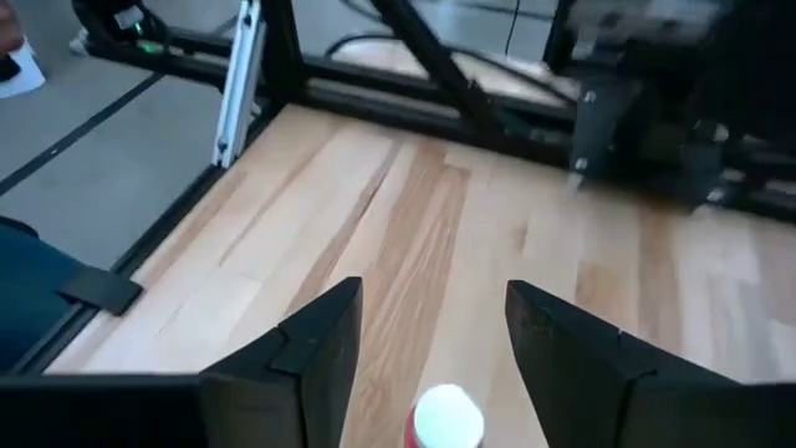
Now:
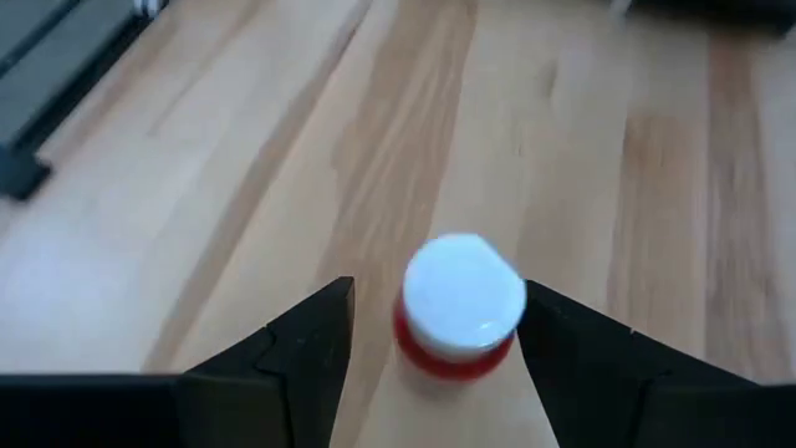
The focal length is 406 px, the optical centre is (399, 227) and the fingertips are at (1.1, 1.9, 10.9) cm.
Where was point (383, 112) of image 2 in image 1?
[395, 258]
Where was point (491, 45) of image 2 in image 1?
[479, 207]
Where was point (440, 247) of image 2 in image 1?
[436, 395]
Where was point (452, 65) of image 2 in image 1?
[449, 222]
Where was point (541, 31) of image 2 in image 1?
[516, 198]
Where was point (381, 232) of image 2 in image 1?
[392, 355]
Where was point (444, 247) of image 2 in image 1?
[439, 396]
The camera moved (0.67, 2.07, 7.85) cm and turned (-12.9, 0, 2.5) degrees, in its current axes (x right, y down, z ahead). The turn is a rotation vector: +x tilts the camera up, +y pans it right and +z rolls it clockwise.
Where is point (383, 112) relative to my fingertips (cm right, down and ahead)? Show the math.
In image 1: (395, 258)
Lens distortion: small
Corrected for the turn = (395, 258) rotated by (12.9, 0, -2.5) degrees = (394, 166)
Shift in y = 166 - 112 = 54 px
Pixels from centre = 166 - 227 = -61 px
Depth = (focal length * move down - pixels from centre * move ahead) / shift = (406 * 2.07 - (-61) * 7.85) / 54 = (840.42 - (-478.85)) / 54 = 1319.27 / 54 = 24.4 cm
Right of the camera = (x - centre x) * depth / focal length = (383 - 399) * 24.4 / 406 = -1.0 cm
Down from the camera = (y - centre y) * depth / focal length = (112 - 227) * 24.4 / 406 = -6.9 cm
Offset = (right, down, depth) - fingertips = (-1.0, -6.9, 24.4) - (1.1, 1.9, 10.9) = (-2.1, -8.8, 13.5) cm
If I closed now, would that point be between the fingertips? no
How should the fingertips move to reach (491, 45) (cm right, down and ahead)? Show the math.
In image 1: (479, 207)
Lens distortion: small
Corrected for the turn = (479, 207) rotated by (12.9, 0, -2.5) degrees = (479, 109)
Shift in y = 109 - 45 = 64 px
Pixels from centre = 109 - 227 = -118 px
Depth = (focal length * move down - pixels from centre * move ahead) / shift = (406 * 2.07 - (-118) * 7.85) / 64 = (840.42 - (-926.3)) / 64 = 1766.72 / 64 = 27.6 cm
Right of the camera = (x - centre x) * depth / focal length = (491 - 399) * 27.6 / 406 = 6.3 cm
Down from the camera = (y - centre y) * depth / focal length = (45 - 227) * 27.6 / 406 = -12.4 cm
Offset = (right, down, depth) - fingertips = (6.3, -12.4, 27.6) - (1.1, 1.9, 10.9) = (5.2, -14.3, 16.7) cm
If I closed now, would that point be between the fingertips? no
